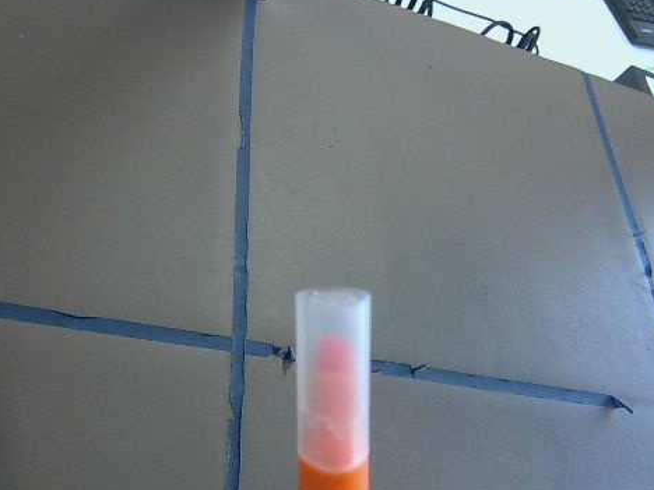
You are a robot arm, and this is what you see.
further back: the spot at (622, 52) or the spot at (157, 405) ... spot at (622, 52)
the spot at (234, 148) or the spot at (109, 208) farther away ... spot at (234, 148)
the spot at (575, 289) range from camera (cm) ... 57
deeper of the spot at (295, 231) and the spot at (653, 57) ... spot at (653, 57)
